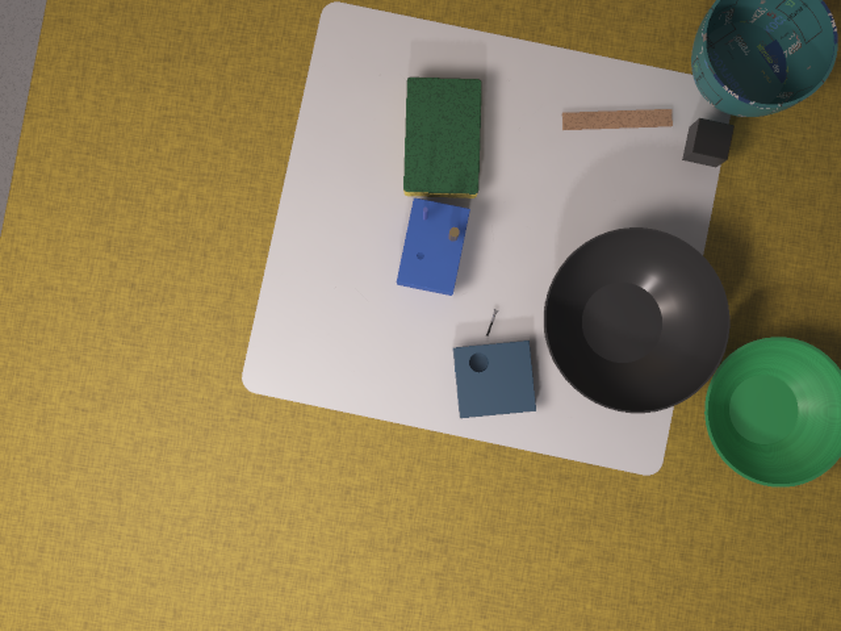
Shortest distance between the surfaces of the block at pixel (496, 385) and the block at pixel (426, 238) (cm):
4.8 cm
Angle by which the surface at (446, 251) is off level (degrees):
0 deg
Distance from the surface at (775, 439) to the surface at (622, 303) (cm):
19.0 cm
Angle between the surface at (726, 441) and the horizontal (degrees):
48 deg
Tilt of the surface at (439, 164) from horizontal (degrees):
0 deg
